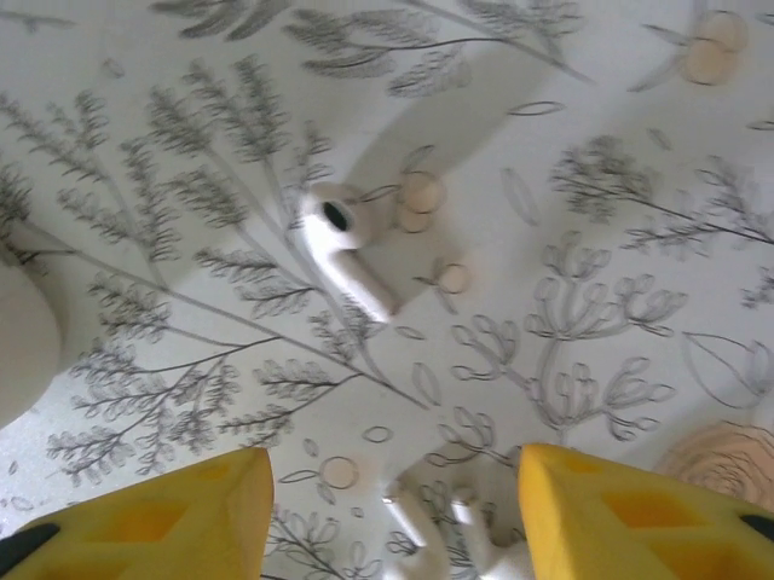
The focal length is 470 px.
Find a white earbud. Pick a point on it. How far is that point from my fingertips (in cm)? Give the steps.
Where the fingertips would meet: pixel (396, 469), depth: about 9.3 cm
White earbud: pixel (340, 224), depth: about 8.8 cm
Forward = object depth - fingertip depth = 8.8 - 9.3 = -0.5 cm
Right of the fingertips: about -1.1 cm
Down from the fingertips: about -4.8 cm
Distance = sqrt(forward^2 + right^2 + down^2) = sqrt((-0.5)^2 + (-1.1)^2 + (-4.8)^2) = 4.9 cm
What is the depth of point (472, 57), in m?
0.098
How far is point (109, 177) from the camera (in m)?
0.101
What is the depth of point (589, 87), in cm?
10.0
